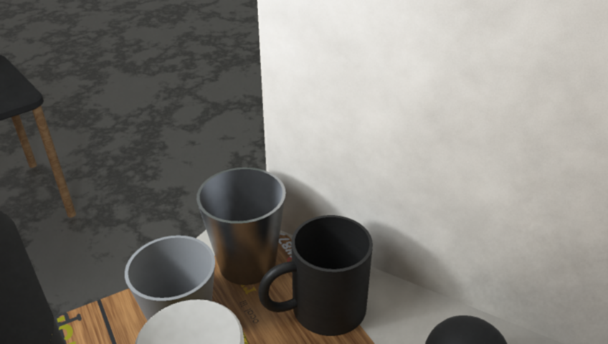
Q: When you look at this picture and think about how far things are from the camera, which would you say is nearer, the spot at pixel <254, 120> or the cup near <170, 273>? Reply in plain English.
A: The nearer to the camera, of the spot at pixel <254, 120> and the cup near <170, 273>, is the cup near <170, 273>.
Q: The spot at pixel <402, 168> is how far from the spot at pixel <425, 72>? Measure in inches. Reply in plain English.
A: The estimated distance from the spot at pixel <402, 168> to the spot at pixel <425, 72> is 4.1 in.
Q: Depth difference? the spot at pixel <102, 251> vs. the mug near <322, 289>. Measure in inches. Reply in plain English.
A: With the mug near <322, 289> set to zero depth, the spot at pixel <102, 251> sits at 51.0 in.
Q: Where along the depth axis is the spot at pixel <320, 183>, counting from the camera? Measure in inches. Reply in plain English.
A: From the lens, the spot at pixel <320, 183> is about 23.6 in away.
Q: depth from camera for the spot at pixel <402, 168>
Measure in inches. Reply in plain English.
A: Relative to the camera, the spot at pixel <402, 168> sits at a depth of 21.0 in.
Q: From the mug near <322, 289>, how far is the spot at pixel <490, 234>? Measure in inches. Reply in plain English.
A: Straight-line distance, the mug near <322, 289> to the spot at pixel <490, 234>: 6.4 in.
